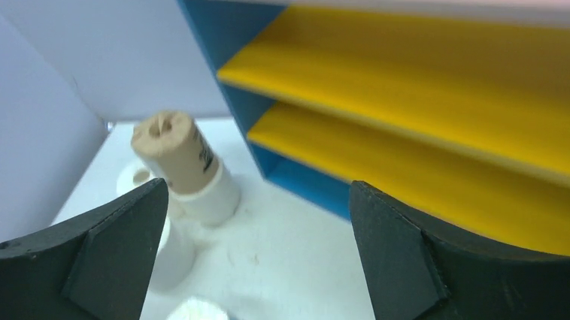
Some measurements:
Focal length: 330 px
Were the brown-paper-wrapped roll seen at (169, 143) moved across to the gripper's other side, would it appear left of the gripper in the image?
no
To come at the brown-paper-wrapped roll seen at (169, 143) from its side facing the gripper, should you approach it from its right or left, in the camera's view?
right
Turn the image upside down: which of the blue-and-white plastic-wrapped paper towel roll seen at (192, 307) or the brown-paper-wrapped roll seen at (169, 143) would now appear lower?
the brown-paper-wrapped roll
